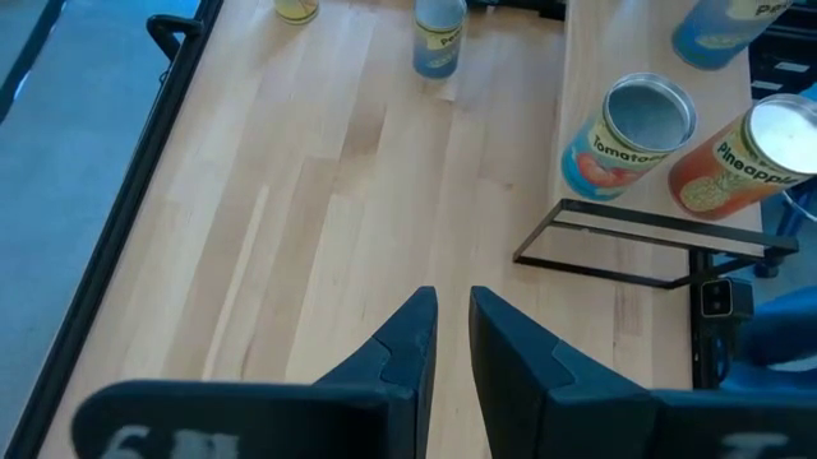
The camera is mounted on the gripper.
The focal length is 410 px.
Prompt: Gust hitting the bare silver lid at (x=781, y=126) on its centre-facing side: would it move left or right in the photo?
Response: Right

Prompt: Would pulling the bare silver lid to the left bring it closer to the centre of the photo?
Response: Yes

